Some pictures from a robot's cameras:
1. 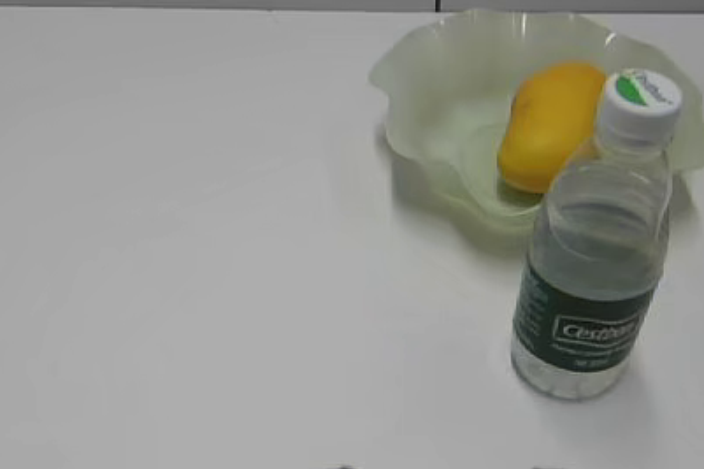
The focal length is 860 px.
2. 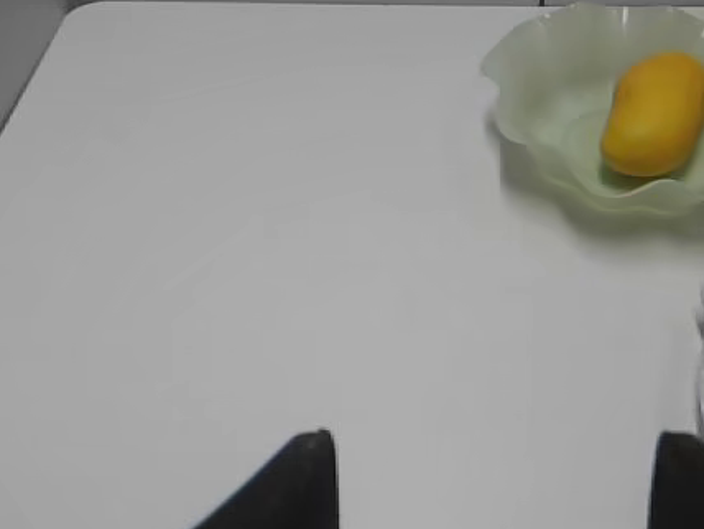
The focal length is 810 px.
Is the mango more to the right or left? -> right
